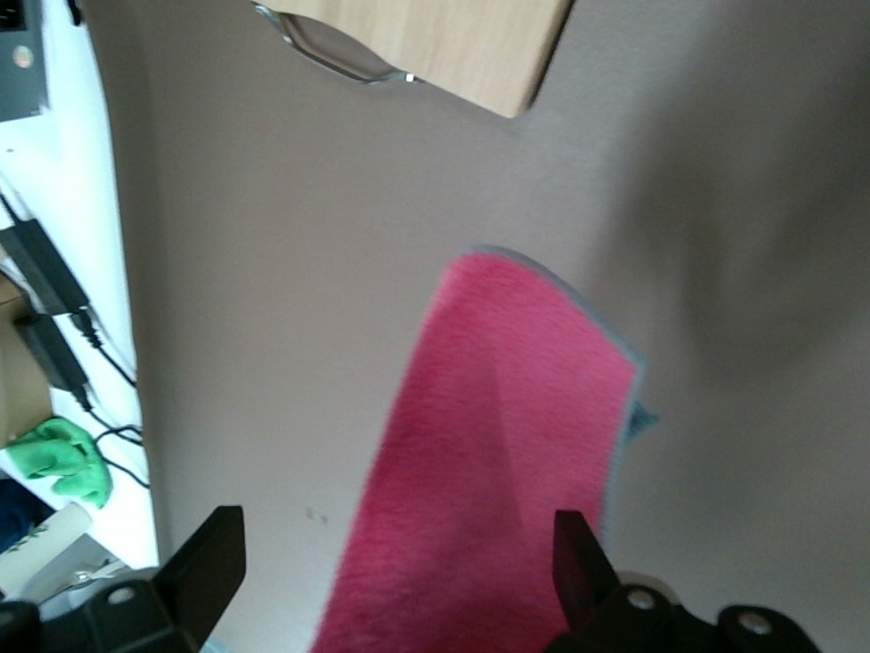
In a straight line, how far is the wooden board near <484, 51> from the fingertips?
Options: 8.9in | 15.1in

8.9in

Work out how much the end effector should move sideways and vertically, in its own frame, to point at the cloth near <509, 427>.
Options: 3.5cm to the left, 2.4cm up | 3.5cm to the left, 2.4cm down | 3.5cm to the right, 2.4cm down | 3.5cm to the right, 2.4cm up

3.5cm to the right, 2.4cm up

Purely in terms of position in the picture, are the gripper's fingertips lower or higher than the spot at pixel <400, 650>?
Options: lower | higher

higher

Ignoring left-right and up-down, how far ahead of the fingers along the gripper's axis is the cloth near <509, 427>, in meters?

0.019m.

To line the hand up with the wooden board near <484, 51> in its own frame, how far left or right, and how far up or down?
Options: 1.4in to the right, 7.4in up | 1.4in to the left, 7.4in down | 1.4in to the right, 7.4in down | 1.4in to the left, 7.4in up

1.4in to the right, 7.4in up

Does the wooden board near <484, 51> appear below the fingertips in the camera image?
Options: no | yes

no

